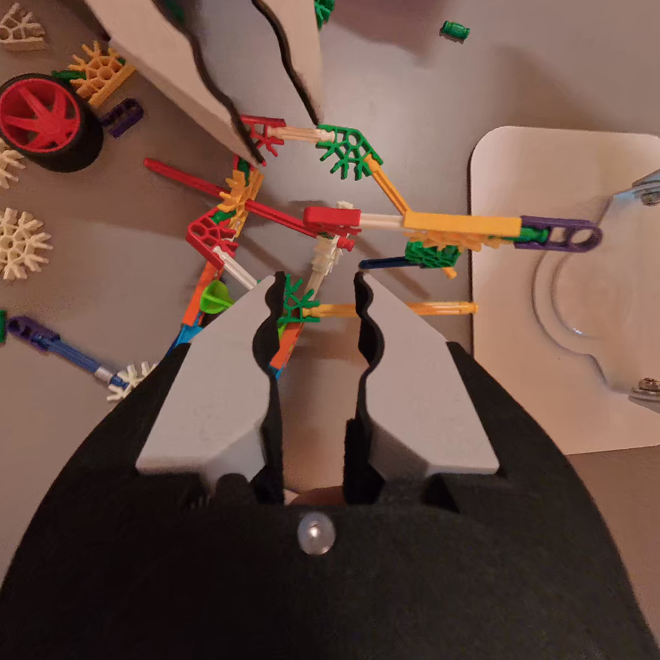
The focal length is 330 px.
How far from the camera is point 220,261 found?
0.152 meters

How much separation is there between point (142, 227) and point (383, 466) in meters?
0.187

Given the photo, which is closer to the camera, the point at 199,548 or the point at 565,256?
the point at 199,548

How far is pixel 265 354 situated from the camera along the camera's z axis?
9.9cm

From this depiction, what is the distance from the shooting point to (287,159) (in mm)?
195

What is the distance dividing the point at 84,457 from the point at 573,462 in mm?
296

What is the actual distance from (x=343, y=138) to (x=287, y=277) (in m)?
0.074

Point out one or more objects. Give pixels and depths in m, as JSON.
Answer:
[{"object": "green connector", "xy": [297, 303], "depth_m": 0.165}, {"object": "blue rod", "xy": [70, 352], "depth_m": 0.177}]

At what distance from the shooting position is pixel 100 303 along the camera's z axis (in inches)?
7.20

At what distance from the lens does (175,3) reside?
0.173 meters

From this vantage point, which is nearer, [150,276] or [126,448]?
[126,448]

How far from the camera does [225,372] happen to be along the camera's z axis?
0.083m

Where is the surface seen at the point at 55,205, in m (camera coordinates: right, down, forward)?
(-0.156, -0.071, 0.174)

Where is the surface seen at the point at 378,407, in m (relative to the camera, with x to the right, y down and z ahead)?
(0.011, 0.017, 0.076)

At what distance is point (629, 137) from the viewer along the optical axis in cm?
23.2

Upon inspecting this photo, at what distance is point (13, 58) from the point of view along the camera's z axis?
0.537 feet

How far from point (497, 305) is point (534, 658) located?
210 millimetres

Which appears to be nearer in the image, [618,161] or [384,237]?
[384,237]
